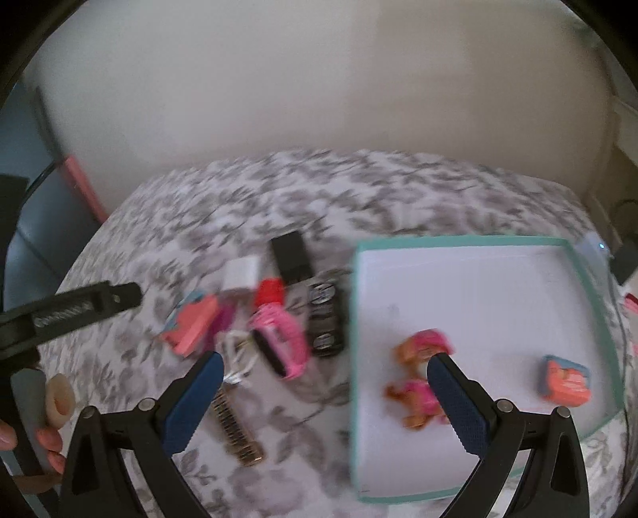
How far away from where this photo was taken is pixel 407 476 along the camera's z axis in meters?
0.133

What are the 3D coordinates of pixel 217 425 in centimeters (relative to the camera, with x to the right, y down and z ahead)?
(-9.7, 13.2, 18.0)

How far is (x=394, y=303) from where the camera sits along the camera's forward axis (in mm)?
225

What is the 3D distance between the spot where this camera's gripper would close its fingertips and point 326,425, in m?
0.090

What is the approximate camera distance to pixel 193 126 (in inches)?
19.93

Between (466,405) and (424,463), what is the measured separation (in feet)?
0.399

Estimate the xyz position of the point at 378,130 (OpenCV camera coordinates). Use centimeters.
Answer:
(11.1, -30.7, 42.2)

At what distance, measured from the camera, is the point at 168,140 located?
1.827 ft

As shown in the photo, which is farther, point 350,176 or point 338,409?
point 350,176

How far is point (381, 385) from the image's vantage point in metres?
0.182

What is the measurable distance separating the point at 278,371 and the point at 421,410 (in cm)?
11.0

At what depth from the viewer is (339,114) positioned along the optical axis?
1.372ft

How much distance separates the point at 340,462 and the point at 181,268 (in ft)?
1.035

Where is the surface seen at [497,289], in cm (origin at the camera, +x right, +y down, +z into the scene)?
(18.1, 0.8, 20.9)

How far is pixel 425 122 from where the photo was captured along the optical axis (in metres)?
0.376

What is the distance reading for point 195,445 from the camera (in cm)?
16.9

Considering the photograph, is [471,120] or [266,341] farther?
[471,120]

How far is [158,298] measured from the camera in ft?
0.944

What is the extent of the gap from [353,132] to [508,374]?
0.493 meters

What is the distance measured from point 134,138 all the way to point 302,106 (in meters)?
0.654

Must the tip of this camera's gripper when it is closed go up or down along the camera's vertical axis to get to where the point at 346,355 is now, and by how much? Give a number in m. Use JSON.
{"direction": "down", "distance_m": 0.028}

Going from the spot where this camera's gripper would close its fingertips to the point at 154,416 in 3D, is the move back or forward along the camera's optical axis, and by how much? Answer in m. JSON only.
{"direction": "back", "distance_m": 0.073}

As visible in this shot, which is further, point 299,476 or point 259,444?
point 259,444

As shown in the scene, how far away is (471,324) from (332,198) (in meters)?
0.247

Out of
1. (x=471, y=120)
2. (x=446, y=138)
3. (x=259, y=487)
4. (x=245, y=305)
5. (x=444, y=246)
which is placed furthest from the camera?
(x=446, y=138)

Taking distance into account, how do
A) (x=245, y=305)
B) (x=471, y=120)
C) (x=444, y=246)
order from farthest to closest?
(x=471, y=120) → (x=245, y=305) → (x=444, y=246)

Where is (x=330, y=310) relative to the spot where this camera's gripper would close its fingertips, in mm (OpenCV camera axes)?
(5, -11, 77)
